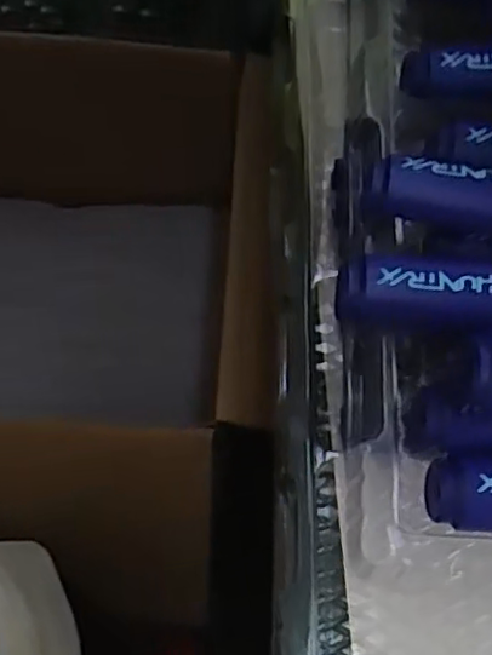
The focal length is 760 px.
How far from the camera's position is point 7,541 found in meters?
0.52

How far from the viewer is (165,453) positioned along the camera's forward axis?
0.52 metres

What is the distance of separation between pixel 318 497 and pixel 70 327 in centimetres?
46.7

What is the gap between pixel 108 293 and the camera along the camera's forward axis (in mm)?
793

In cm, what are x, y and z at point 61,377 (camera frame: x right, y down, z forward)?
(-18.0, 5.1, 74.9)

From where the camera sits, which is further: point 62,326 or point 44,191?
point 44,191

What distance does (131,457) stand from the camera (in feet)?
1.71

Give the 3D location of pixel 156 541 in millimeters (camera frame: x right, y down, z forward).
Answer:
(-62, 151, 519)

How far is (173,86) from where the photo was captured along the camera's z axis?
730mm

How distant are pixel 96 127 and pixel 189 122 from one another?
0.309 ft

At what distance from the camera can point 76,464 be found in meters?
0.52

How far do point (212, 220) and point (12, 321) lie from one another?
23.3 centimetres

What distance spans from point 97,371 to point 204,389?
0.354 feet

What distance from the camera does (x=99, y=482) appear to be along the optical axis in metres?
0.52

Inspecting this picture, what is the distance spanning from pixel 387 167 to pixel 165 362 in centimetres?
45.1

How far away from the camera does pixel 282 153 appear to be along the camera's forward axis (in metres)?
0.46

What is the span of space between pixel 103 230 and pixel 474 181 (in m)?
0.58

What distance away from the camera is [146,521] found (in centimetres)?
52.1

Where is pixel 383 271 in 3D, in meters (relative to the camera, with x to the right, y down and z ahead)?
(0.055, -0.021, 0.307)
